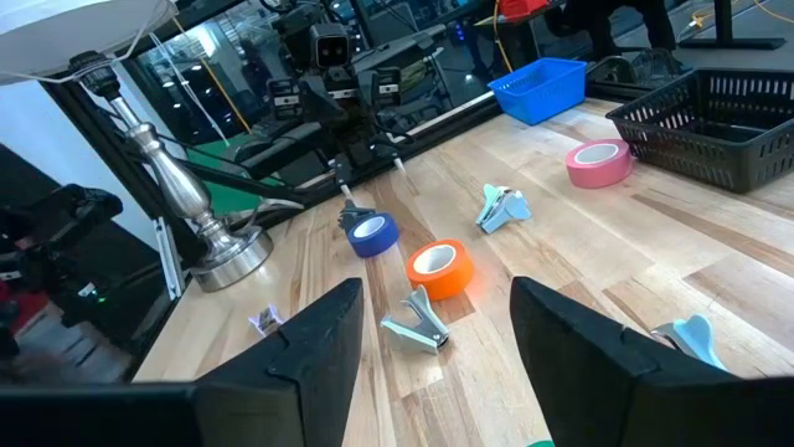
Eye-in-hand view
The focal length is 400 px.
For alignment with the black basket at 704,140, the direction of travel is right.
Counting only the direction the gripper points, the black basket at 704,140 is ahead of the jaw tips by 0.224 m.
